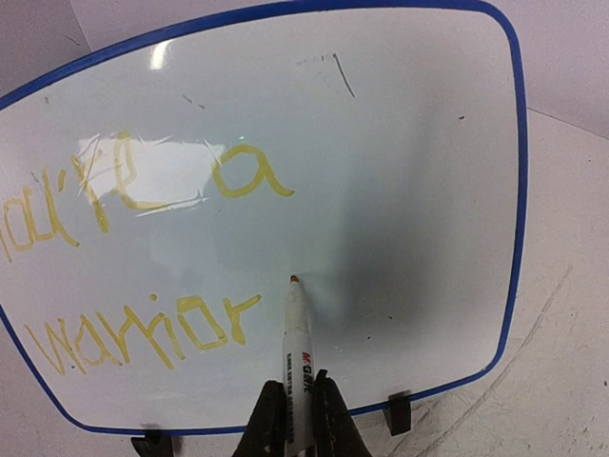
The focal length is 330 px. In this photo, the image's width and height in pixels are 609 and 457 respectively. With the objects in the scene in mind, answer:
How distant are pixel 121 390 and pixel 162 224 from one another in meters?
0.114

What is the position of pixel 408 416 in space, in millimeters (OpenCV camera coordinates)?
(65, 110, 165)

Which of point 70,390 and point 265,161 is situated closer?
point 265,161

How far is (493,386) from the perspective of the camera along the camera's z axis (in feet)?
0.619

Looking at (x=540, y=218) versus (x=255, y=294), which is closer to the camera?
(x=255, y=294)

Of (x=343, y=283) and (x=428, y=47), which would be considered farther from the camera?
(x=343, y=283)

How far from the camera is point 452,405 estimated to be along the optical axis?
0.187 m

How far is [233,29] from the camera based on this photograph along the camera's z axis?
0.101 m

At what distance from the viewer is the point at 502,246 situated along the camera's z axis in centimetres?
14.0

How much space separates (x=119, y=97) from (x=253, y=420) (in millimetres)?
119

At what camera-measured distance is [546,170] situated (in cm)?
29.4

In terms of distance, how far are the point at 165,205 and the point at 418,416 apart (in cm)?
20.0

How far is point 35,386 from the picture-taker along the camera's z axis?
0.692ft

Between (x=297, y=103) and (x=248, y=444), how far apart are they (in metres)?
0.108

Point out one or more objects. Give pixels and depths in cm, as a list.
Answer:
- white marker [297, 343]: 10.4 cm

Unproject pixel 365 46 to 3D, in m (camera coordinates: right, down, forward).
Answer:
(0.025, -0.069, 0.108)

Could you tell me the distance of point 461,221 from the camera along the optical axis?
0.443ft

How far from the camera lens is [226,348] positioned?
5.97 inches
